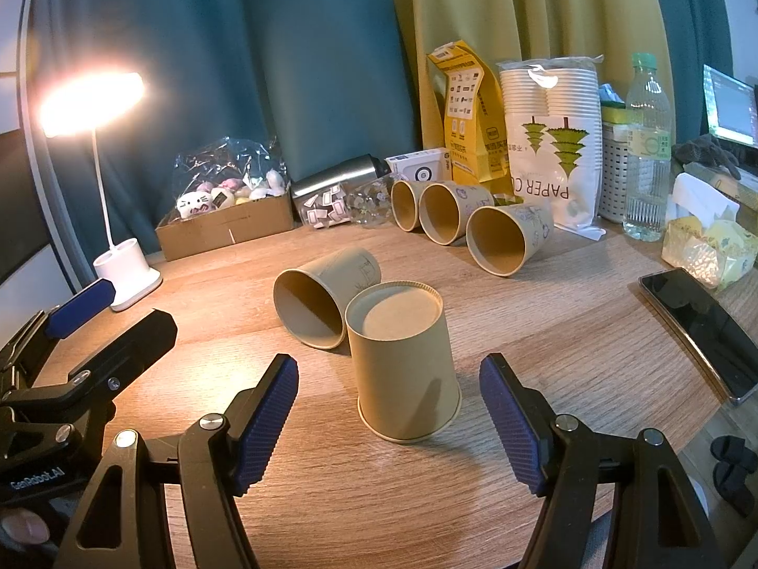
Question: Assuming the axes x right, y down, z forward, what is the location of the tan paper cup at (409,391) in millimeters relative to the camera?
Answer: 10, 60, 159

